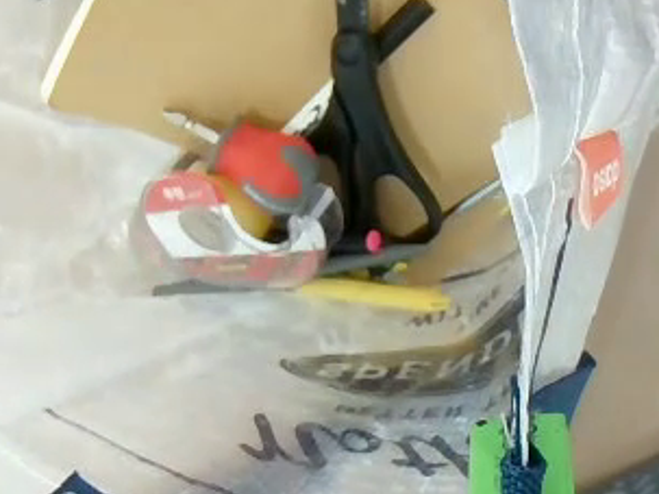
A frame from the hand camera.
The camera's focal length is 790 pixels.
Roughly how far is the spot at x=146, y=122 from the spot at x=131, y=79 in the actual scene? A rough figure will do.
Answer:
0.02m
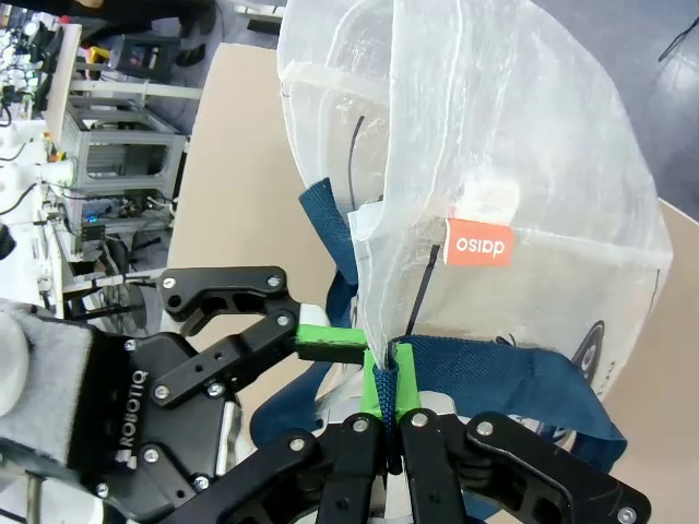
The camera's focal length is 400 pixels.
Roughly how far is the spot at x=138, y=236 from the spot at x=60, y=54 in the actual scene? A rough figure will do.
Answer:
1.48m
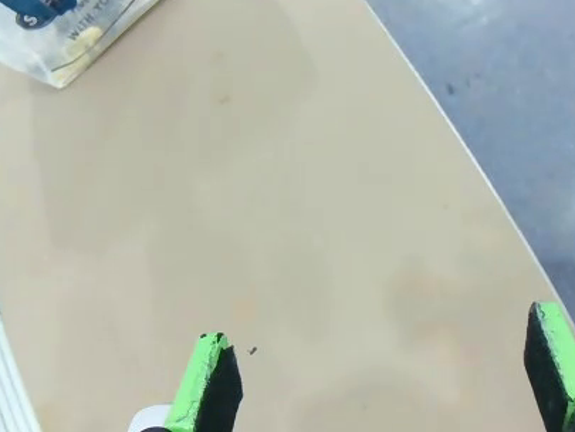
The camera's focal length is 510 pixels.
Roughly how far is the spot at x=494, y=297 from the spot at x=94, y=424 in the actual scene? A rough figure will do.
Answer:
0.46m
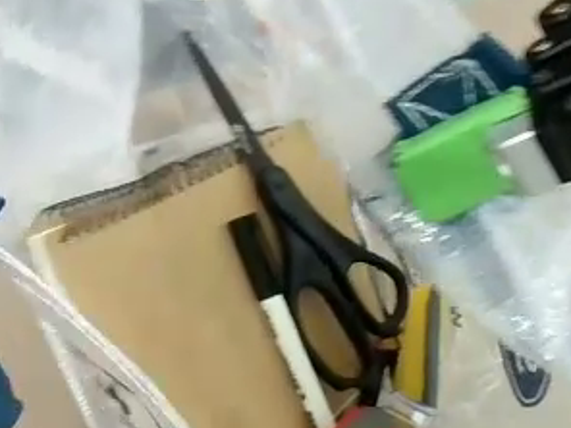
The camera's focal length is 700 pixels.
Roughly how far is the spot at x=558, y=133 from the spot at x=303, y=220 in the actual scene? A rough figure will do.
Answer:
0.22m
